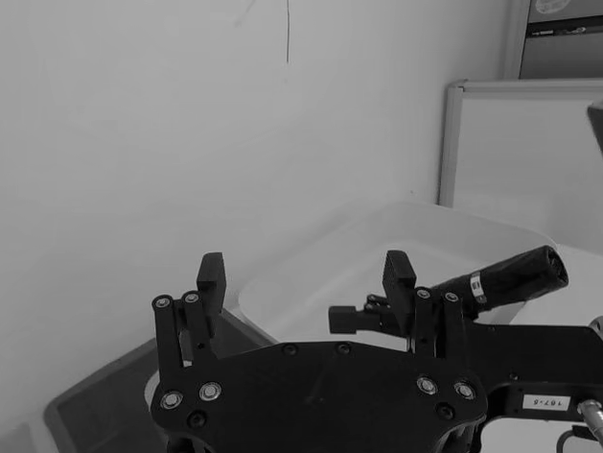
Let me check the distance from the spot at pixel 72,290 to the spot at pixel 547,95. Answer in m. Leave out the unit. 0.781
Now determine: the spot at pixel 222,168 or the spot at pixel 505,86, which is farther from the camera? spot at pixel 505,86
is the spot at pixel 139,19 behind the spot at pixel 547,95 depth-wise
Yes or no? No.
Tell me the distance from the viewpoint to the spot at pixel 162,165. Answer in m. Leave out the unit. 0.415
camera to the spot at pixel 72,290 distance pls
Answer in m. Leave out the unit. 0.375
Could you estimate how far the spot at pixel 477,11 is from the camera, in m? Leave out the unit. 0.783
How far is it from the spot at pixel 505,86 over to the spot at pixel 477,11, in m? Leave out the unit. 0.210
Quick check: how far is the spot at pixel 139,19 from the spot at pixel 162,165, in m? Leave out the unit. 0.143
